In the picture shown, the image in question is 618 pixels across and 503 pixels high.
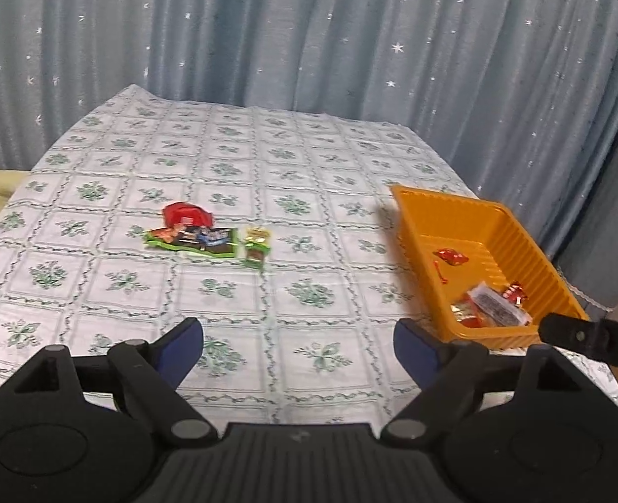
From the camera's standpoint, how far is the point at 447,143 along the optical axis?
3.617 ft

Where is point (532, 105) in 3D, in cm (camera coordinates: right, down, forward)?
(79.3, -49.8, 105.0)

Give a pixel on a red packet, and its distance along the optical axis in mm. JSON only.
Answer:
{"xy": [186, 214], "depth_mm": 445}

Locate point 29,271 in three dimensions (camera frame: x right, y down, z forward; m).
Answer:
(-0.317, 0.027, 0.332)

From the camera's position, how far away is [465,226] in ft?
1.779

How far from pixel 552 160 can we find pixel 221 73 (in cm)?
122.1

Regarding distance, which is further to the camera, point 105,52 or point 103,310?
point 105,52

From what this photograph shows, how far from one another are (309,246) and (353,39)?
67.8cm

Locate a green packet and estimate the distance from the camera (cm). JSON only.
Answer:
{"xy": [193, 241], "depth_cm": 41.6}

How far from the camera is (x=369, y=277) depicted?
1.464 ft

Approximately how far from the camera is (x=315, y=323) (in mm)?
374

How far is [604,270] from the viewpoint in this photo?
3.561 feet

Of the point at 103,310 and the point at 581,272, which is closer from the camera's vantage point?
the point at 103,310

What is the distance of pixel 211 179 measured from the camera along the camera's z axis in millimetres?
547

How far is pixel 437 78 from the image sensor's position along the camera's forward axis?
95.7 cm

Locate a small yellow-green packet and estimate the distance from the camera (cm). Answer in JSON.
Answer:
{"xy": [257, 246], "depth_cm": 43.4}

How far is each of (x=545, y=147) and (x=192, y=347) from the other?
146.1 cm

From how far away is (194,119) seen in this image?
733 mm

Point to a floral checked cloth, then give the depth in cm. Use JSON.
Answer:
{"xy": [230, 159], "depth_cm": 61.2}

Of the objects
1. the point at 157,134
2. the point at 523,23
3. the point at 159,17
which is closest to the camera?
the point at 157,134

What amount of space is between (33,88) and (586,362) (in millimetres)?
1288
